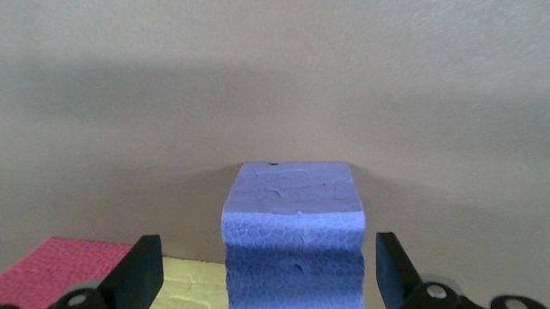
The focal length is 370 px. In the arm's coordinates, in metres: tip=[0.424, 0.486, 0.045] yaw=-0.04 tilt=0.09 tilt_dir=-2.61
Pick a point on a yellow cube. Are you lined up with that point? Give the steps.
Yellow cube: at (189, 302)
Spot straight below the gripper: (269, 238)
Offset right in the image ≈ -0.043 m
Offset up in the image ≈ -0.042 m
Image right, in the arm's axes = (cos(yaw), sin(yaw)) = (cos(-0.04), sin(-0.04)) = (0.999, -0.040)
Image up, in the arm's axes = (-sin(yaw), cos(yaw)) = (0.040, 0.999)
Move = offset right × image right + offset up × image up = -0.043 × (0.999, -0.040) + (-0.042) × (0.040, 0.999) = (-0.045, -0.040) m
Target = tip + move = (0.424, 0.486) + (-0.045, -0.040) = (0.379, 0.446) m
Distance to move = √((-0.045)² + (-0.040)²) = 0.060 m
Lined up (within 0.02 m)? 0.060 ≥ 0.02, so no
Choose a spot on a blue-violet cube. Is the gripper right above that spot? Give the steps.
Blue-violet cube: at (293, 239)
Spot straight below the gripper: (269, 238)
Offset right in the image ≈ 0.013 m
Offset up in the image ≈ 0.009 m
Image right, in the arm's axes = (cos(yaw), sin(yaw)) = (cos(-0.04), sin(-0.04)) = (0.999, -0.040)
Image up, in the arm's axes = (-sin(yaw), cos(yaw)) = (0.040, 0.999)
Move = offset right × image right + offset up × image up = 0.013 × (0.999, -0.040) + 0.009 × (0.040, 0.999) = (0.013, 0.008) m
Target = tip + move = (0.424, 0.486) + (0.013, 0.008) = (0.437, 0.494) m
Distance to move = √(0.013² + 0.008²) = 0.015 m
Lined up (within 0.02 m)? 0.015 < 0.02, so yes
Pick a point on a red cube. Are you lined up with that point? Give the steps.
Red cube: at (61, 268)
Spot straight below the gripper: (269, 238)
Offset right in the image ≈ -0.122 m
Offset up in the image ≈ -0.036 m
Image right, in the arm's axes = (cos(yaw), sin(yaw)) = (cos(-0.04), sin(-0.04)) = (0.999, -0.040)
Image up, in the arm's axes = (-sin(yaw), cos(yaw)) = (0.040, 0.999)
Move = offset right × image right + offset up × image up = -0.122 × (0.999, -0.040) + (-0.036) × (0.040, 0.999) = (-0.123, -0.031) m
Target = tip + move = (0.424, 0.486) + (-0.123, -0.031) = (0.301, 0.455) m
Distance to move = √((-0.123)² + (-0.031)²) = 0.127 m
Lined up (within 0.02 m)? 0.127 ≥ 0.02, so no
